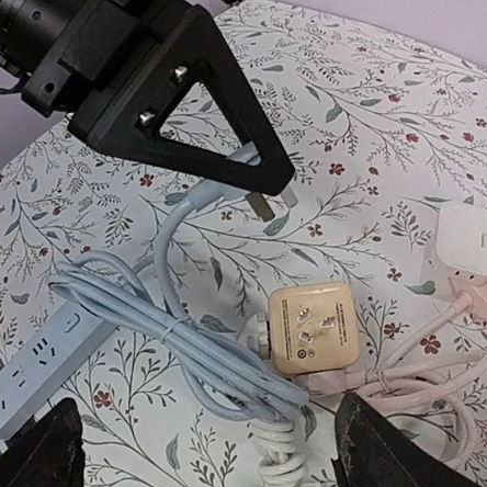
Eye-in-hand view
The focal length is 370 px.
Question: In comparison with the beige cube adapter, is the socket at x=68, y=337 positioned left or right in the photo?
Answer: left

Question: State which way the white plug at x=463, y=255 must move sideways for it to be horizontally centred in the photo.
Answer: left

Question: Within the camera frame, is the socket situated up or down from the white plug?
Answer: down

